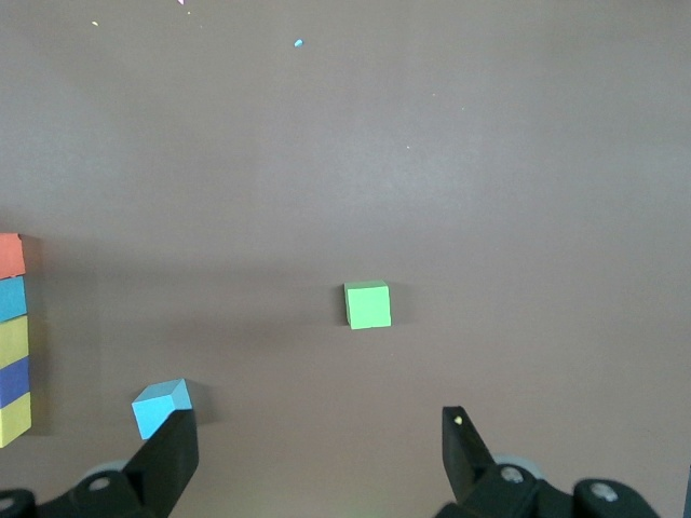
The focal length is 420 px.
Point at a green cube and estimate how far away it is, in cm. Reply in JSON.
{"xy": [367, 303], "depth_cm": 60.1}
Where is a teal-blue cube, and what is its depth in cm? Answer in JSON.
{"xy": [161, 407], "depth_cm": 60.1}
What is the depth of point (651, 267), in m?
0.675
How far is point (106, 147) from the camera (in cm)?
61.2
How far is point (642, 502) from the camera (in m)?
0.091
